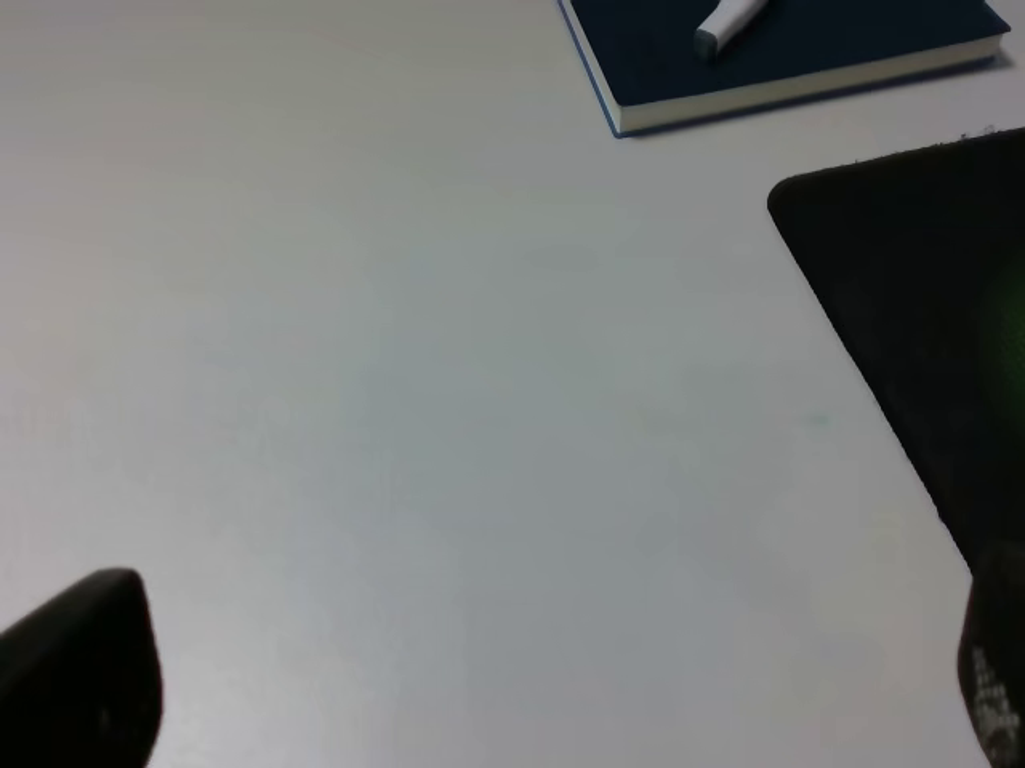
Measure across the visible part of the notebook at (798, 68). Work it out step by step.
True size ≈ 20.0 cm
Opposite edges: (585, 68), (958, 68)
Size in the image = 958 - 585 = 373 px
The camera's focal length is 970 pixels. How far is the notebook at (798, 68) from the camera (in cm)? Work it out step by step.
Distance = focal length * true size / size in the image = 970 * 20.0 / 373 = 52.0 cm
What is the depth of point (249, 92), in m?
0.53
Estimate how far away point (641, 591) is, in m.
0.37
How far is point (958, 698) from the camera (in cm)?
34.9
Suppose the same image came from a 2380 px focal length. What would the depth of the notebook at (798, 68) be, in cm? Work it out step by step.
Distance = focal length * true size / size in the image = 2380 * 20.0 / 373 = 127.6 cm
